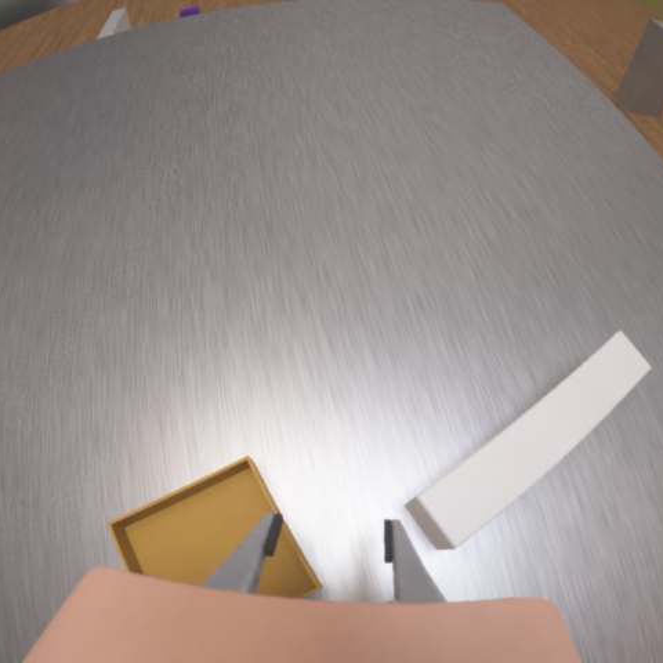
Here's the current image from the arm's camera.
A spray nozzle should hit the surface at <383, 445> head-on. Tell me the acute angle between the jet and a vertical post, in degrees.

0

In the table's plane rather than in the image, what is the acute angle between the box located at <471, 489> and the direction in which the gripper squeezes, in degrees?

36

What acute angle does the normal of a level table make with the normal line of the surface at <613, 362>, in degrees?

0

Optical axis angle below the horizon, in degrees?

61

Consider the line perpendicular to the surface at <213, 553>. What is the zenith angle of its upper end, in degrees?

0

